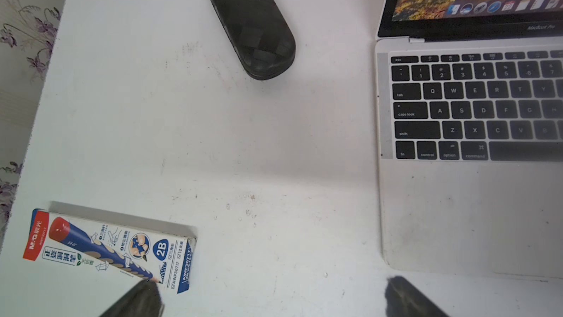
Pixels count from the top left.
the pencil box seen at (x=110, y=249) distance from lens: 240mm
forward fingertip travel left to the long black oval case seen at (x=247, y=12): 223mm
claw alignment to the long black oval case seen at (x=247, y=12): 27mm to the left, 98mm up
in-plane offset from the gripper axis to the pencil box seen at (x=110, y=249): 163mm to the left, 101mm down
